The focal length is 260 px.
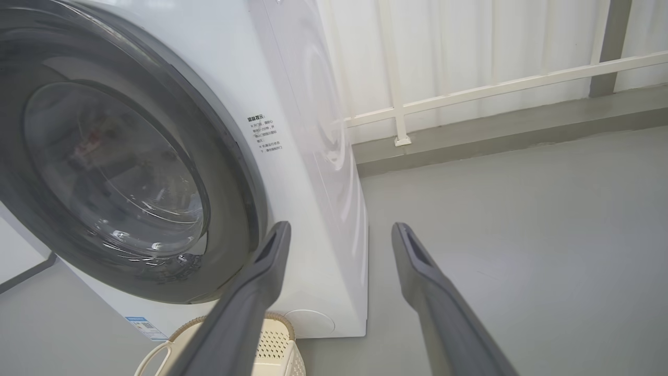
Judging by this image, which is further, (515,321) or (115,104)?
(515,321)

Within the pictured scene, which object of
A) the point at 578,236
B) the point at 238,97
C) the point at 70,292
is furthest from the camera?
the point at 70,292

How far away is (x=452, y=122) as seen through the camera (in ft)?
3.668

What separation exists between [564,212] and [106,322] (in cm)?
137.9

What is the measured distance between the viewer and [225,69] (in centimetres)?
26.8

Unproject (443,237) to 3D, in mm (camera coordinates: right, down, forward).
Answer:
(307, 133, 692)

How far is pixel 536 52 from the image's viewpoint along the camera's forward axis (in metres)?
0.907

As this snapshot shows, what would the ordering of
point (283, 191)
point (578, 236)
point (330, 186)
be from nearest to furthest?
point (283, 191), point (330, 186), point (578, 236)

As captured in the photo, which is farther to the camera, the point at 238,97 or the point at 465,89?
the point at 465,89

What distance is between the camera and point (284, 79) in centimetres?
29.8

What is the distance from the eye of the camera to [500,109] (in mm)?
1067

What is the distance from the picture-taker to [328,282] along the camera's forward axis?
0.423 m

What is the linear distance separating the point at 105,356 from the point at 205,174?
0.754 metres

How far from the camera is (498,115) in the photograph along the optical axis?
3.541 feet

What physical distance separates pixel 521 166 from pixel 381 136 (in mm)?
534

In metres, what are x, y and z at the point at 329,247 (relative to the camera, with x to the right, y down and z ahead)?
(-0.004, 0.087, 0.382)

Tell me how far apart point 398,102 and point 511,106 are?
497mm

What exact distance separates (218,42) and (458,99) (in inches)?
38.11

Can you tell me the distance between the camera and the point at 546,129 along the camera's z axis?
0.902m

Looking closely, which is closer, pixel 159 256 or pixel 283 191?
pixel 283 191

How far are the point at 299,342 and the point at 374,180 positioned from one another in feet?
2.191

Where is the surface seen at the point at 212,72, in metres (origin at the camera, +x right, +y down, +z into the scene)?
(-0.128, -0.126, 0.271)

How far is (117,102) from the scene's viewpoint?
307 millimetres
